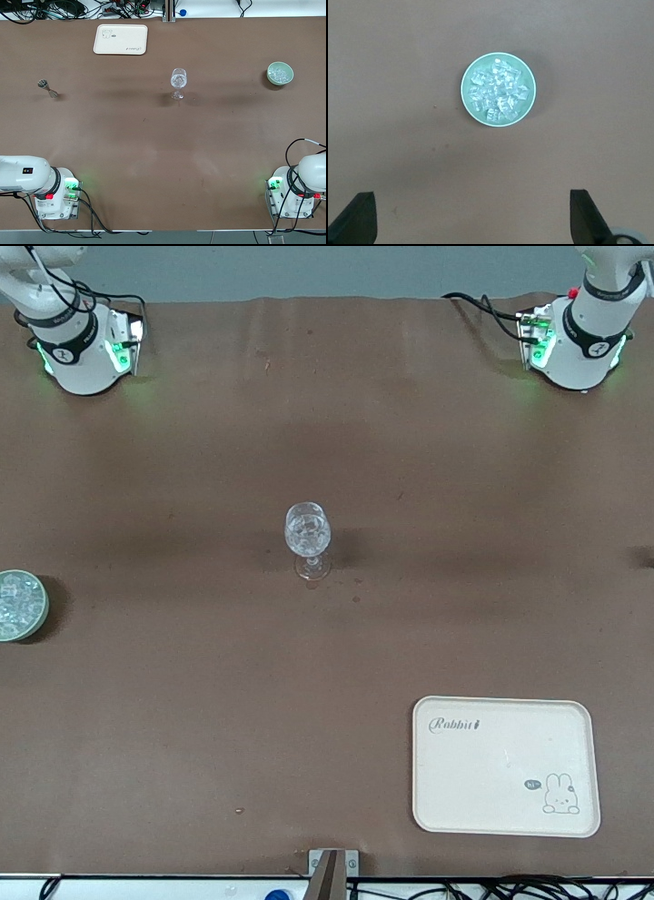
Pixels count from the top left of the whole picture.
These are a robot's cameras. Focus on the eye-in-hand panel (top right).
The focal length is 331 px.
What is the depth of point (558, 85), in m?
0.64
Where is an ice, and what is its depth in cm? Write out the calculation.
Location: (498, 91)
Opposite edges: (472, 74), (519, 107)
Size in pixels = √((519 − 472)² + (107 − 74)²) = 57 px
Physical size ≈ 10.4 cm
Distance = focal length × physical size ÷ size in pixels = 331 × 10.4 ÷ 57 = 60.4 cm
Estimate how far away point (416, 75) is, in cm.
64.0
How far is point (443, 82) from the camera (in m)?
0.64
